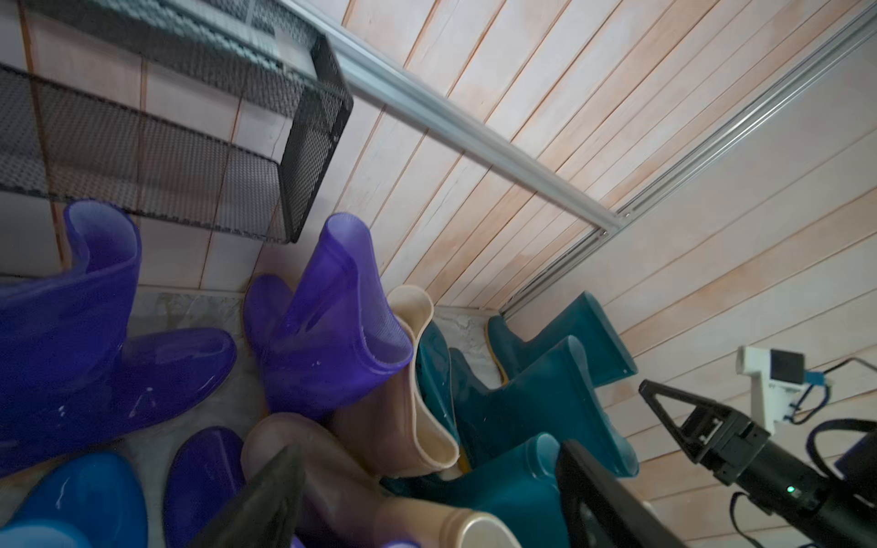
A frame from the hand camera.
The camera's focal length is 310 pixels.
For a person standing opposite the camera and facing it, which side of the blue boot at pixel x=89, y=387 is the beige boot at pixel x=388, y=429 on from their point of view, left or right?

Left.

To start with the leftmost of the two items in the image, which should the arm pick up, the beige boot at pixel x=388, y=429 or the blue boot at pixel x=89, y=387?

The blue boot.

